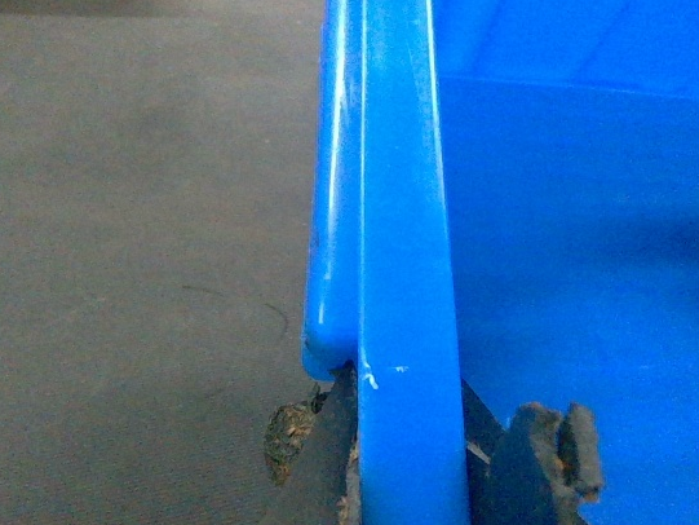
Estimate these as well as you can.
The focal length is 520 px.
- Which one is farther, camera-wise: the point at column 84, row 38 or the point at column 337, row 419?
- the point at column 84, row 38
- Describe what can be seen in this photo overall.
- A glossy blue plastic container fills the right side, with its rim running up the middle of the view. Dark gripper fingers with worn, brownish tips straddle the rim at the bottom. A plain grey-brown surface takes up the left side.
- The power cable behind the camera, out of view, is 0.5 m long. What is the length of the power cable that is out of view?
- The power cable is 0.5 m long.
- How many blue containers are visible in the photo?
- There is one blue container.
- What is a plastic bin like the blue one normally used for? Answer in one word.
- Storage
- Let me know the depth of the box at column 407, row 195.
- approximately 8.7 centimetres
